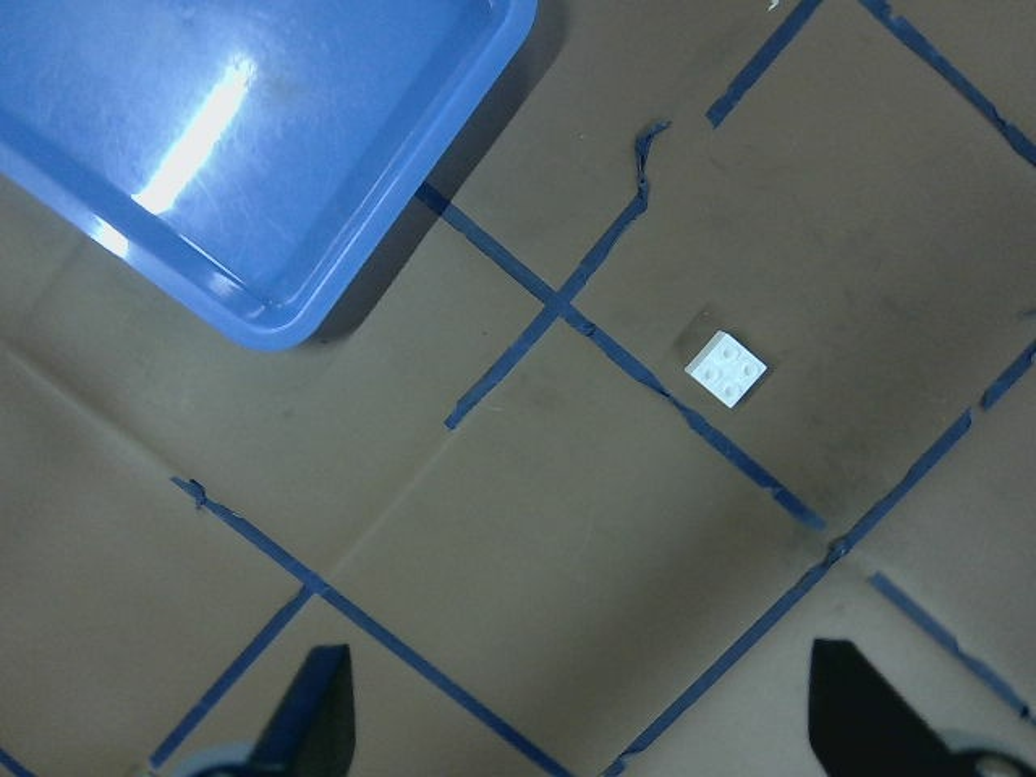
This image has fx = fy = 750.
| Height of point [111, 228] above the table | 1.1 inches. |
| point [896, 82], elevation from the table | 0.0 inches. |
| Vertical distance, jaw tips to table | 12.0 inches. |
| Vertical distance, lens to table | 17.8 inches. |
